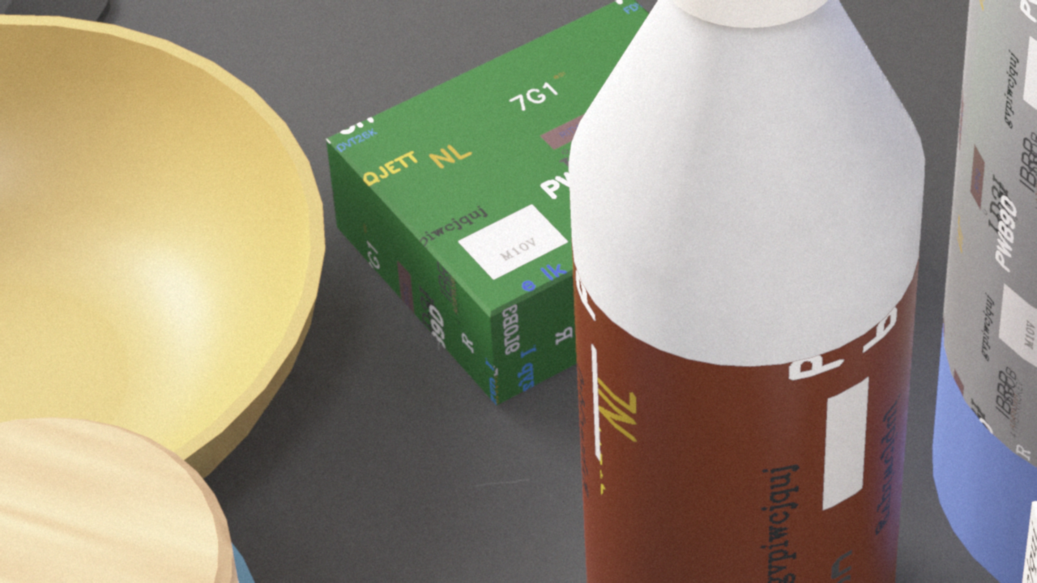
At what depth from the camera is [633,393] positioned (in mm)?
530

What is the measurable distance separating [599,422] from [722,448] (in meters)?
0.03

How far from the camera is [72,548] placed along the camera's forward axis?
0.48m

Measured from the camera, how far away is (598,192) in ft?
1.67

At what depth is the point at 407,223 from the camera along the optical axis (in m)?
0.66

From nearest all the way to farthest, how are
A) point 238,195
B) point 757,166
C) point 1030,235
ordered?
point 757,166
point 1030,235
point 238,195

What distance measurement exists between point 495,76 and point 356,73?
0.187ft

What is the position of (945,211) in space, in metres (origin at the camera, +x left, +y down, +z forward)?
(-0.096, -0.018, 0.692)

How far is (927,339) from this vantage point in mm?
665

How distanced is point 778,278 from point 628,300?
0.03 m

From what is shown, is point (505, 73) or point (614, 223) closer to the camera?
point (614, 223)

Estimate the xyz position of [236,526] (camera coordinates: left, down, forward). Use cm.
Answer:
(5.8, 4.9, 63.8)

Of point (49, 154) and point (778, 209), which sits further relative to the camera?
point (49, 154)

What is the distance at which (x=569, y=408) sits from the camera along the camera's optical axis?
0.66 metres

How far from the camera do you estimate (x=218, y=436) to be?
59.9cm

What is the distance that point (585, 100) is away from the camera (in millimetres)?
679

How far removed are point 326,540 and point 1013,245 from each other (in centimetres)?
16.3

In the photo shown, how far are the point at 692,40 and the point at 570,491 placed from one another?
0.569 feet

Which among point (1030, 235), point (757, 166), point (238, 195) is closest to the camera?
point (757, 166)

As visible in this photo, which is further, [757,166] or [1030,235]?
[1030,235]

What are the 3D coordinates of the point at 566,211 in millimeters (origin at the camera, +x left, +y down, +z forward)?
(-10, -17, 656)

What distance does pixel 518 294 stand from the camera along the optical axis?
0.64m

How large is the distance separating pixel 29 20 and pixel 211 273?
7.1cm
